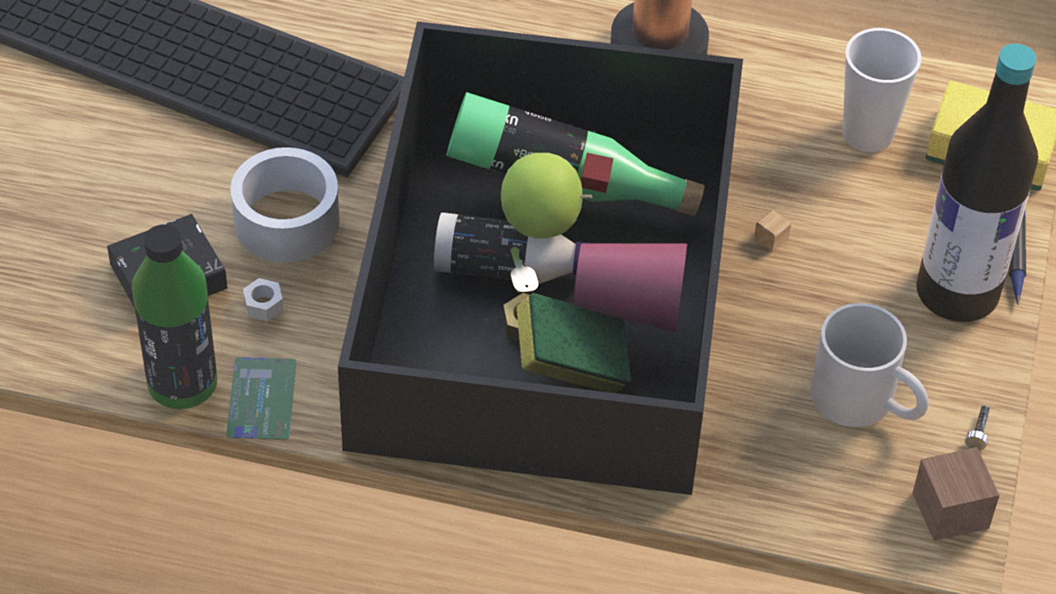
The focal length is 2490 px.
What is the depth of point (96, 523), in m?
2.985
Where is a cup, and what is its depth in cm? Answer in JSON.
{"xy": [877, 86], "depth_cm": 227.1}
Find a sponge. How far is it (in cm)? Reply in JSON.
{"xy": [572, 344], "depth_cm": 213.1}
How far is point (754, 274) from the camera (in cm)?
225.9
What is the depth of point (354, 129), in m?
2.334
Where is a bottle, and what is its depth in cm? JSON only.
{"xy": [529, 133], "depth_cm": 222.5}
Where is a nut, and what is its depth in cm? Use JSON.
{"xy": [263, 291], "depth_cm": 222.3}
